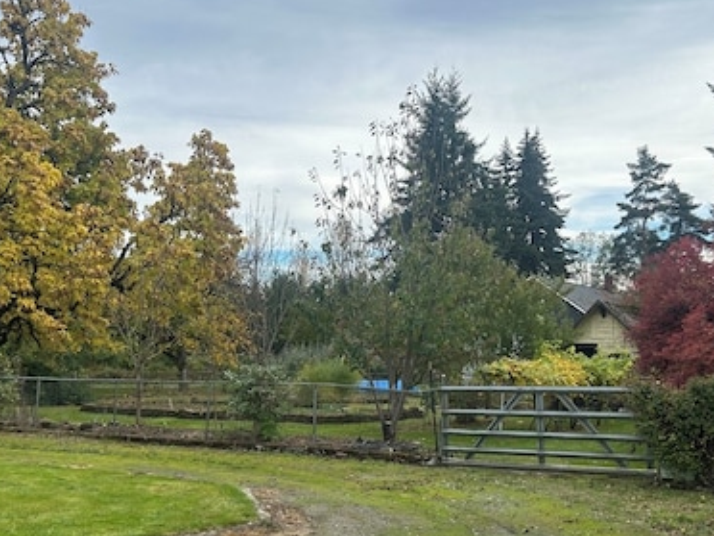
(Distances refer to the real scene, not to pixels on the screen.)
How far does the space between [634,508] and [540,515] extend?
52.3 inches

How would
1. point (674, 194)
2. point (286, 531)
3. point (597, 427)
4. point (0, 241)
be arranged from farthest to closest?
point (674, 194), point (0, 241), point (597, 427), point (286, 531)

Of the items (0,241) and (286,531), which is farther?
(0,241)

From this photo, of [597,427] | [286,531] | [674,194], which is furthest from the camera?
[674,194]

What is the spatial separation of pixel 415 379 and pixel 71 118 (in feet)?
51.4

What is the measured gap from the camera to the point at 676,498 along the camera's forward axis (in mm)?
10638

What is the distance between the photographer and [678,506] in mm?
10040

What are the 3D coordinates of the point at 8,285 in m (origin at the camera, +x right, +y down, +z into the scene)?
(-9.26, 0.49, 23.46)

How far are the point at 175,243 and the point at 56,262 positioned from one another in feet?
10.8

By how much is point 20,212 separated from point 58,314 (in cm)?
320

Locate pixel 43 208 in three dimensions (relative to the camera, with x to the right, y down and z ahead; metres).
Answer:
(-8.53, -1.61, 23.98)

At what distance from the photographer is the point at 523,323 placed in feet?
82.5

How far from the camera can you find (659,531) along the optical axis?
28.1ft

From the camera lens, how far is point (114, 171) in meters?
28.0

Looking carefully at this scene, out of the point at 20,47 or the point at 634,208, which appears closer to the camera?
the point at 20,47

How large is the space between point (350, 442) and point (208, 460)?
2.62 meters

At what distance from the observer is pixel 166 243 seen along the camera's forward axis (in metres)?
25.7

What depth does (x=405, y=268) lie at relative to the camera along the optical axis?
54.3 ft

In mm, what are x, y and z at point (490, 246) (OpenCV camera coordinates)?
(4076, -636, 25323)

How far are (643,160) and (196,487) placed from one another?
5519 centimetres

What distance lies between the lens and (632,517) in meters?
9.35

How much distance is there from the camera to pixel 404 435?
61.4 feet

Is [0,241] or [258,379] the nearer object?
[258,379]
